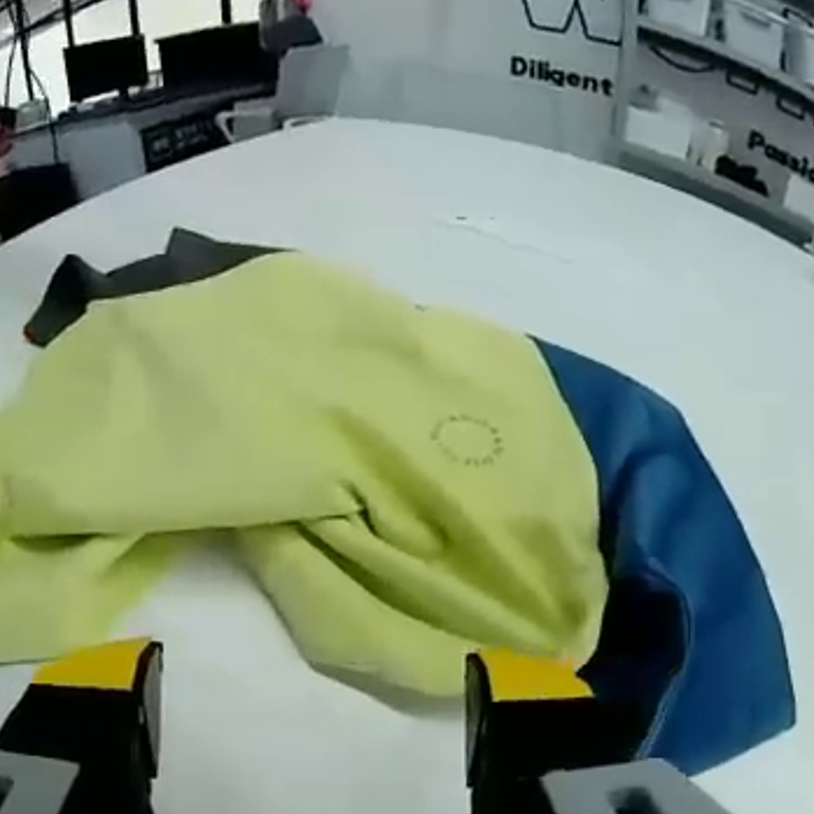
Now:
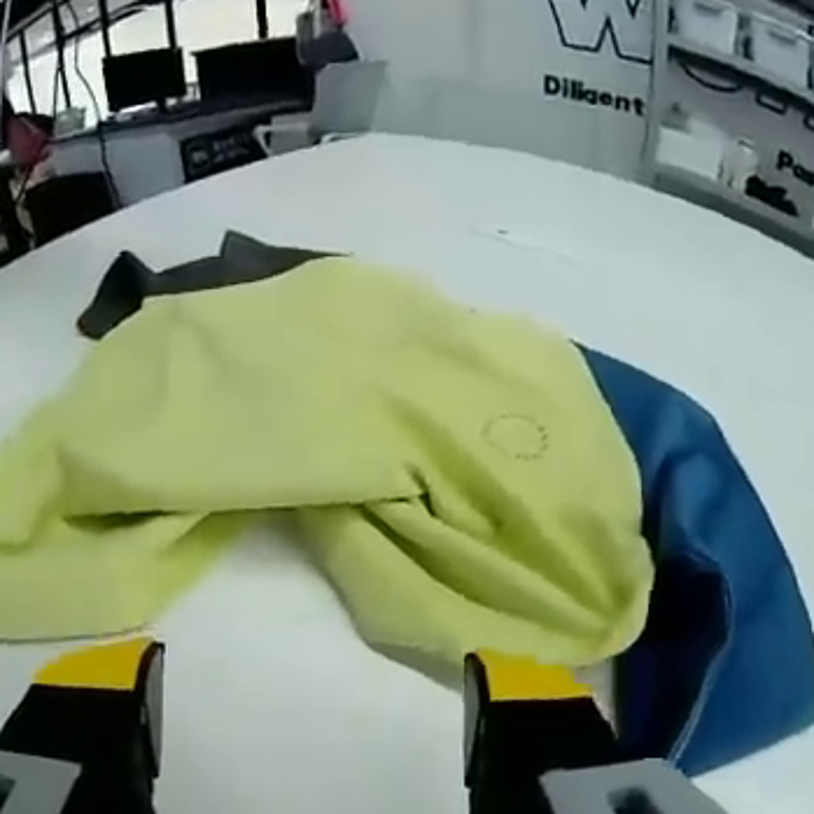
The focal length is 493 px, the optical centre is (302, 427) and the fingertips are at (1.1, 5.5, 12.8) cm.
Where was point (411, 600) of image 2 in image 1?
[352, 620]
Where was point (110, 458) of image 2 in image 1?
[54, 475]
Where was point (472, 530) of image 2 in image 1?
[414, 546]
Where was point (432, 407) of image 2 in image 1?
[374, 413]
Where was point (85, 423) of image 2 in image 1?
[30, 438]
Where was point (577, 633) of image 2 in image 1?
[525, 652]
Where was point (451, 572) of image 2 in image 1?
[392, 591]
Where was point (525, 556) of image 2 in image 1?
[472, 572]
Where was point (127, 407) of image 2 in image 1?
[71, 419]
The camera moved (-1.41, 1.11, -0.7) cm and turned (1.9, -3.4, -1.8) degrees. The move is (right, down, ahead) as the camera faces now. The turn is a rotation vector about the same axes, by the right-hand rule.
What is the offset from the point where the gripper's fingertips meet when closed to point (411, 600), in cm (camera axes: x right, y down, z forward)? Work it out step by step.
In image 1: (352, 620)
Lens distortion: small
Without the rotation = (352, 620) rotated by (-1.9, 3.4, 1.8) degrees = (376, 643)
Parallax in y = 643 - 600 = 43 px
Pixels from centre = 643 - 427 = 216 px
Depth = (focal length × move down - pixels from centre × move ahead) / parallax = (493 × 1.11 - 216 × (-0.7)) / 43 = (547.23 - (-151.2)) / 43 = 698.43 / 43 = 16.2 cm
Right of the camera ≈ 3.8 cm
Down from the camera ≈ 6.0 cm
Offset = (right, down, depth) - fingertips = (3.8, 6.0, 16.2) - (1.1, 5.5, 12.8) = (2.7, 0.5, 3.4) cm
Between the fingers? no
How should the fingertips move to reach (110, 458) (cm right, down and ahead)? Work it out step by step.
In image 1: (54, 475)
Lens distortion: too large to triangulate
Estimated depth ≈ 20.2 cm
Right of the camera ≈ -8.3 cm
Down from the camera ≈ 1.3 cm
Offset = (right, down, depth) - fingertips = (-8.3, 1.3, 20.2) - (1.1, 5.5, 12.8) = (-9.4, -4.2, 7.4) cm
Between the fingers? no
